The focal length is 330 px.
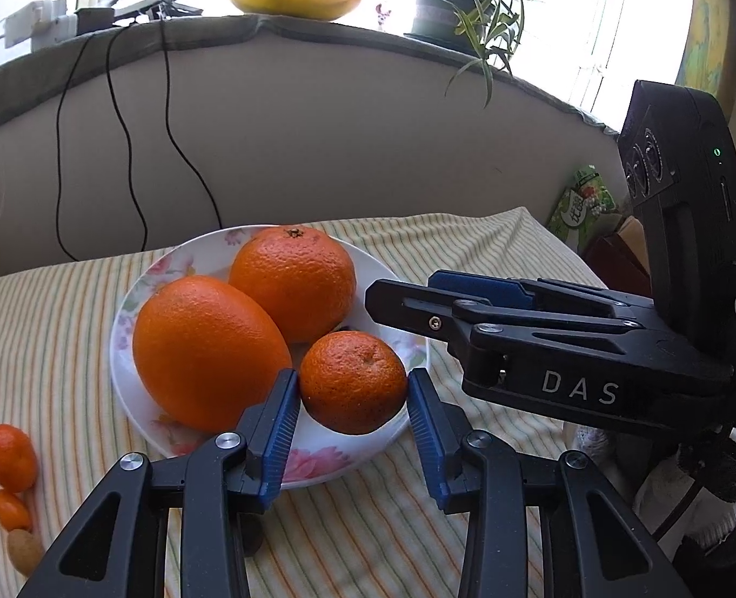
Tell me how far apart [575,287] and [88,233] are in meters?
0.492

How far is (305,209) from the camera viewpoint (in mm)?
465

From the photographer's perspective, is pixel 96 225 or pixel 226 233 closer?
pixel 226 233

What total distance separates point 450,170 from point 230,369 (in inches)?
20.12

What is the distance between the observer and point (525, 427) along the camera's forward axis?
0.607 feet

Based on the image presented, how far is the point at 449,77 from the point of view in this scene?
390mm

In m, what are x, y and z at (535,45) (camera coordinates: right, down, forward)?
(0.833, -1.215, 1.095)

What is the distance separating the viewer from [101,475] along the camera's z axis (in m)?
0.109

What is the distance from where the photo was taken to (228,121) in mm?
323

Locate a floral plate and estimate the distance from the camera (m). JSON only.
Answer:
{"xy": [128, 322], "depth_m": 0.147}

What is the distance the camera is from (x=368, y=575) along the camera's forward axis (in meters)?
0.112

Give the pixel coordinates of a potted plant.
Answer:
(447,8)

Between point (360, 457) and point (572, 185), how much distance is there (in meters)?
0.812

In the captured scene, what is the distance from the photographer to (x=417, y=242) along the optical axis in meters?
0.307

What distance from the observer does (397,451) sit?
0.164 m

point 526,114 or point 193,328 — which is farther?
point 526,114

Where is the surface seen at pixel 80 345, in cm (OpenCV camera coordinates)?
(-18.5, 3.2, 15.3)

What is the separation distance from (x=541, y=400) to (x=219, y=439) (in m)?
0.083

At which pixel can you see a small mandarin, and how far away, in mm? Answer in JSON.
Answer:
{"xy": [355, 381], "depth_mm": 101}

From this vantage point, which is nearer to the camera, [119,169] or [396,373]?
[396,373]
